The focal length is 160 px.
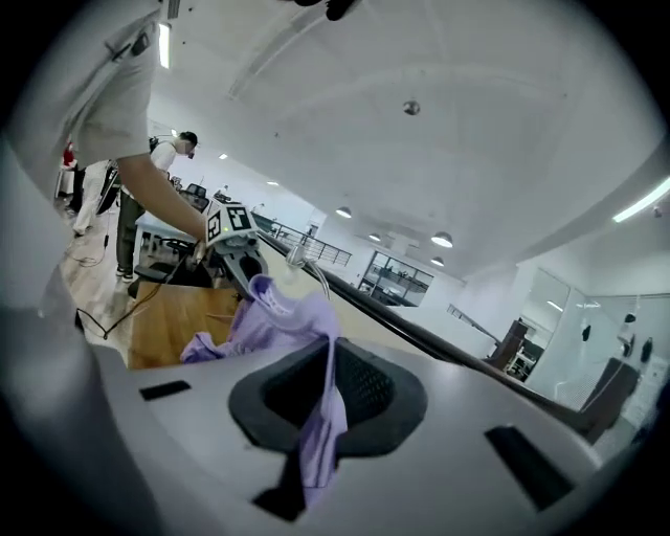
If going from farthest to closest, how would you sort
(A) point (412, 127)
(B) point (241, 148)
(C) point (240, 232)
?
1. (B) point (241, 148)
2. (A) point (412, 127)
3. (C) point (240, 232)

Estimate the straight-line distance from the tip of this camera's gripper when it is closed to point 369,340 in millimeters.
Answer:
452

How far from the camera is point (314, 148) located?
3.495 metres

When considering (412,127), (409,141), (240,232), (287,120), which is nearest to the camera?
(240,232)

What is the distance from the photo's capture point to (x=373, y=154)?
3.050m

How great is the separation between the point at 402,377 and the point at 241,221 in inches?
13.61

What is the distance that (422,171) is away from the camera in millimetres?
2823

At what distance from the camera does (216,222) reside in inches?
10.41

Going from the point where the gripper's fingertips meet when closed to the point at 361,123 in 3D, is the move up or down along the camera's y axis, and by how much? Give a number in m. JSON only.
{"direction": "up", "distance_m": 2.668}

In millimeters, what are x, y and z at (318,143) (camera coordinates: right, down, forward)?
(-390, -2877, 3319)

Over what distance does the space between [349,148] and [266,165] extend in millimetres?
2512

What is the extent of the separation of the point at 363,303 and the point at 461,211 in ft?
13.815

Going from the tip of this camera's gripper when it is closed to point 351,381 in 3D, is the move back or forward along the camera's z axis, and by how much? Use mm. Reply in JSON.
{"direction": "back", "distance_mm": 24}

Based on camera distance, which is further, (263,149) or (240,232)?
(263,149)

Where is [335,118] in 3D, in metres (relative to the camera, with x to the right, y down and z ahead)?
(0.015, -2.818, 2.478)

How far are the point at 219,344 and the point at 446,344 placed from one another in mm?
722

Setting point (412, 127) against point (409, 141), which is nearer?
point (412, 127)

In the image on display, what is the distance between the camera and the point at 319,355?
9.0 cm

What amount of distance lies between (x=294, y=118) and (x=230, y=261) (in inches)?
158.67

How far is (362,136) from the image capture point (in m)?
2.697

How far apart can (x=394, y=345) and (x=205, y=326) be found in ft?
2.068

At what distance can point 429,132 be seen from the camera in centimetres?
194.5

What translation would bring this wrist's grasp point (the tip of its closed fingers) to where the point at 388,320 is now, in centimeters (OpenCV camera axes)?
(18.6, 14.3, 38.3)

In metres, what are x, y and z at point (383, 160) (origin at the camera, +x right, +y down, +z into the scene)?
(1.093, -2.260, 3.092)

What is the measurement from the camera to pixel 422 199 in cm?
359.7

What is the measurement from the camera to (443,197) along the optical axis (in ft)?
10.263

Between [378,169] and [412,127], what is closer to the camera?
[412,127]
